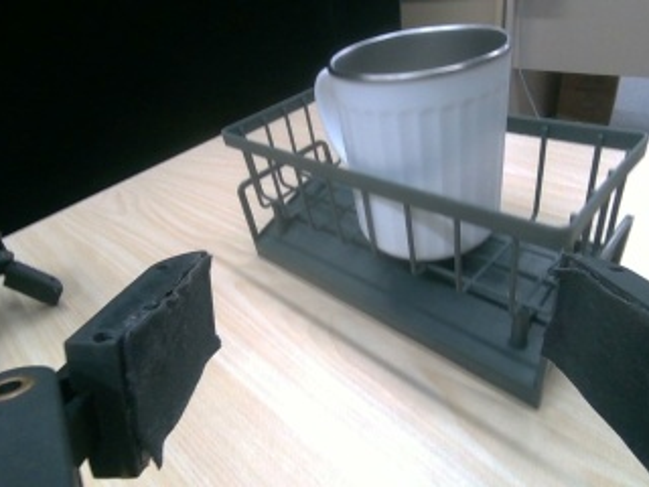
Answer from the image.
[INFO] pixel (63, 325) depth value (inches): 13.0
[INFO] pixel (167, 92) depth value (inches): 36.6
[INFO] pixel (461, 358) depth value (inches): 9.1
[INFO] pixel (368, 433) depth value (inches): 8.5
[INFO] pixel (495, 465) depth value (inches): 7.6
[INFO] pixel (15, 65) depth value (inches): 28.5
